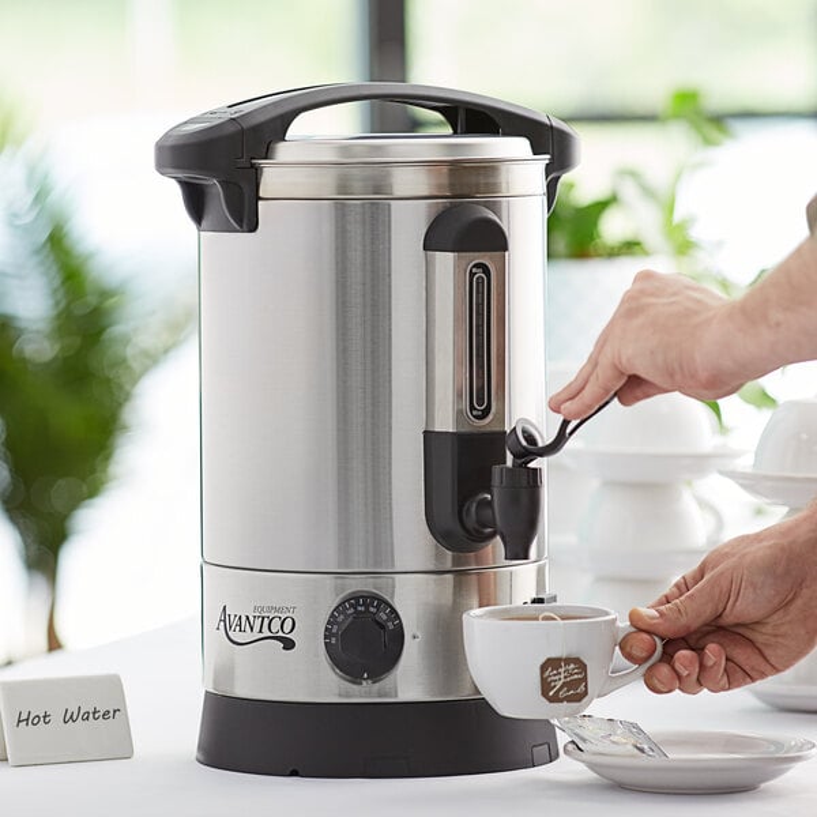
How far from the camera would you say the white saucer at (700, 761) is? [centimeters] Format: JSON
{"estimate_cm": 160}

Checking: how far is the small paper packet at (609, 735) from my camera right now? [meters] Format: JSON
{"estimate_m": 1.69}

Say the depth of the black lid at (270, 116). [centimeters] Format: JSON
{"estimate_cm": 169}

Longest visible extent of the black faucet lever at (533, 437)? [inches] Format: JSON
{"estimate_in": 3}

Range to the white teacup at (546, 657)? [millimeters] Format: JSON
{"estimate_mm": 1598}

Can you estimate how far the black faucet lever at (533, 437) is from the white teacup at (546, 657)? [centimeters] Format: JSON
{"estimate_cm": 15}

